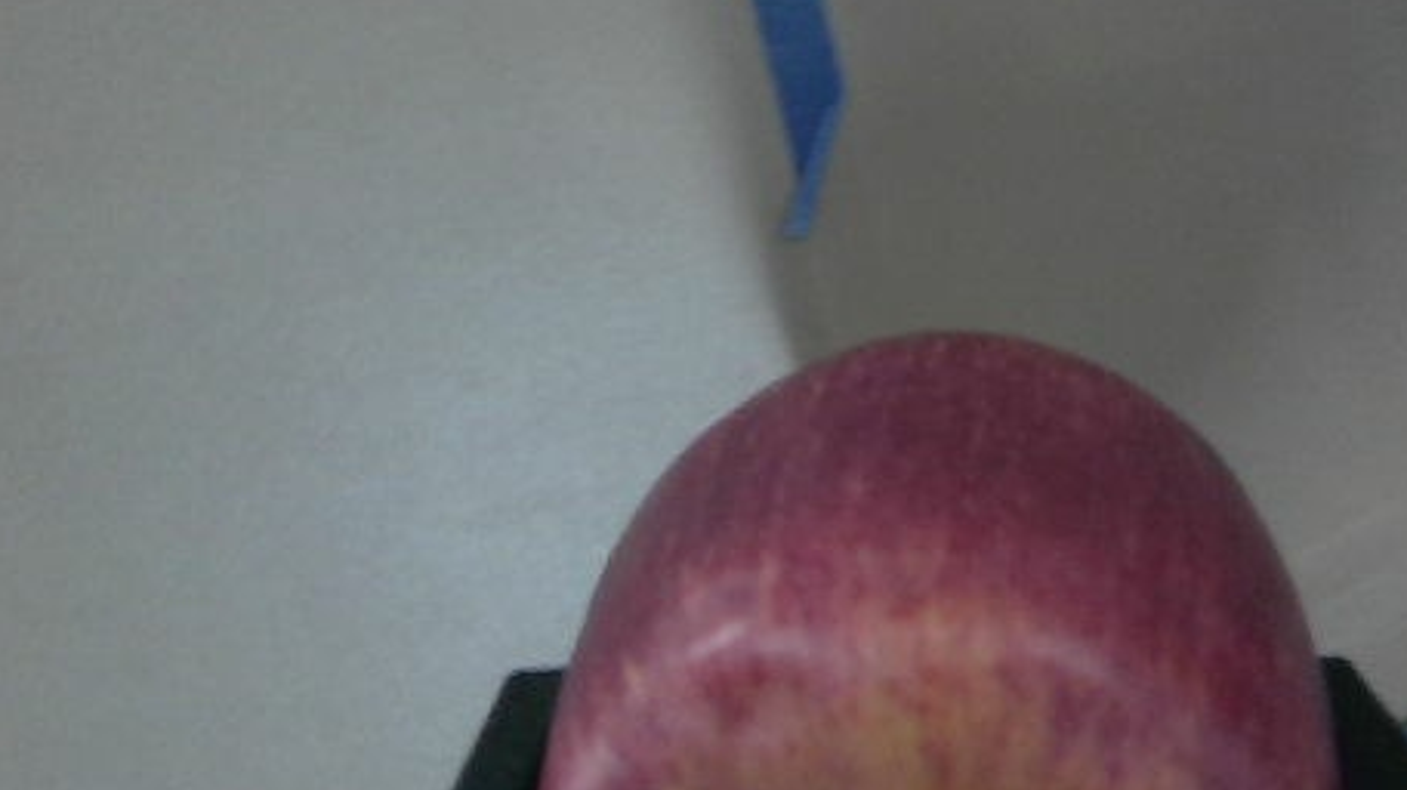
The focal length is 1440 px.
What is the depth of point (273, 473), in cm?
22.7
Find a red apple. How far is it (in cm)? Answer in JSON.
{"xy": [942, 665], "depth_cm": 12.0}
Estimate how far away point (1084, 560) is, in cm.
12.2
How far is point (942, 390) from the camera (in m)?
0.14
